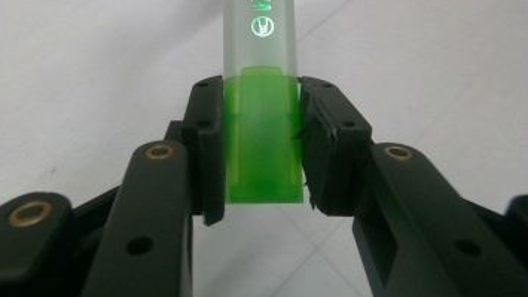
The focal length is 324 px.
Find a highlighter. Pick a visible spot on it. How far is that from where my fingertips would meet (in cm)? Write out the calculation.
Where the fingertips would meet: pixel (253, 121), depth ≈ 10.8 cm
Highlighter: pixel (264, 135), depth ≈ 9.2 cm
Forward = object depth − fingertip depth = 9.2 − 10.8 = -1.6 cm
Right of the fingertips ≈ 0.2 cm
Down from the fingertips ≈ 0.5 cm
Straight-line distance = √(forward² + right² + down²) = √((-1.6)² + 0.2² + 0.5²) = 1.7 cm
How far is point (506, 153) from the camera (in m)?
0.185
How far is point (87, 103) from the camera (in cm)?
18.0
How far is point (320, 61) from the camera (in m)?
0.198
